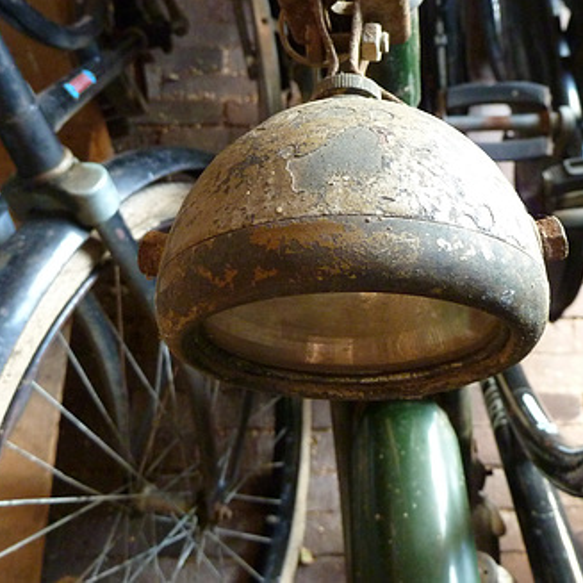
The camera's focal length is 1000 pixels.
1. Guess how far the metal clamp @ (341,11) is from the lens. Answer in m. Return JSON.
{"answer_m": 0.36}
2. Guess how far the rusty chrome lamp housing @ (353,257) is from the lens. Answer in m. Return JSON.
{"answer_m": 0.27}
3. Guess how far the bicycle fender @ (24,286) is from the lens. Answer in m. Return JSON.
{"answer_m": 0.55}
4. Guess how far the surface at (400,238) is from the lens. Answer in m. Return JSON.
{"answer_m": 0.28}
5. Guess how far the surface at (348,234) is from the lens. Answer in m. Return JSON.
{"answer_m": 0.27}
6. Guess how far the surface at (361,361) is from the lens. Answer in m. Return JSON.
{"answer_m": 0.34}
